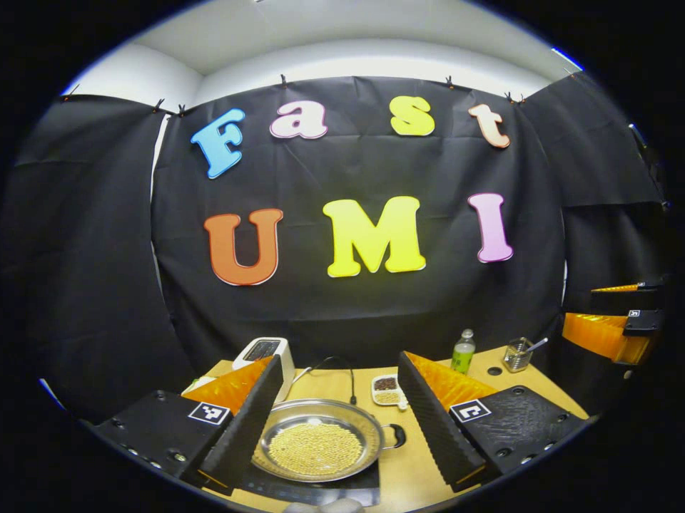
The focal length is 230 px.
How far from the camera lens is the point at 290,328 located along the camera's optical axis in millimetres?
747

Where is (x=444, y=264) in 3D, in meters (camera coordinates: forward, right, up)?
(0.729, 0.349, -0.031)

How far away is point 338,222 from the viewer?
73.2 cm

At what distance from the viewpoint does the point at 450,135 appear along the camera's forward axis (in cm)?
70.5

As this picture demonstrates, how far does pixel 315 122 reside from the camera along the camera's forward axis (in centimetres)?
71.1

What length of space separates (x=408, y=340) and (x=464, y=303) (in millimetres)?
259

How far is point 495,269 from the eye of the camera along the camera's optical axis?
0.72 metres

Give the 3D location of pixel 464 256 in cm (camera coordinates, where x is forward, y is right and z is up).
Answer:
(72.6, 43.2, 0.3)

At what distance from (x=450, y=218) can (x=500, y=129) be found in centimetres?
60.0

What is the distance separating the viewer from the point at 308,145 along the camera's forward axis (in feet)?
2.35

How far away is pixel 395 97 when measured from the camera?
2.295ft

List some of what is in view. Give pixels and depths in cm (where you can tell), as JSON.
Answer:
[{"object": "dark loop handle", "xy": [399, 435]}, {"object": "wooden table", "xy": [419, 457]}, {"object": "small wire holder", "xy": [518, 355]}, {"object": "dark induction cooktop", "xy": [349, 484]}, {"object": "white toaster", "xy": [262, 353]}, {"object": "green bottle", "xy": [462, 351], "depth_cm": 48.0}]

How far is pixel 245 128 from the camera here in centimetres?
71.1

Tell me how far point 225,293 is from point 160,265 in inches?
12.33

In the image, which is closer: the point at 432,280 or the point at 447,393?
the point at 447,393

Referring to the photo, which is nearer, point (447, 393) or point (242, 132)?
point (447, 393)

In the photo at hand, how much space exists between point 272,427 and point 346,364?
416 mm

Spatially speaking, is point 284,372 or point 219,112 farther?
point 219,112
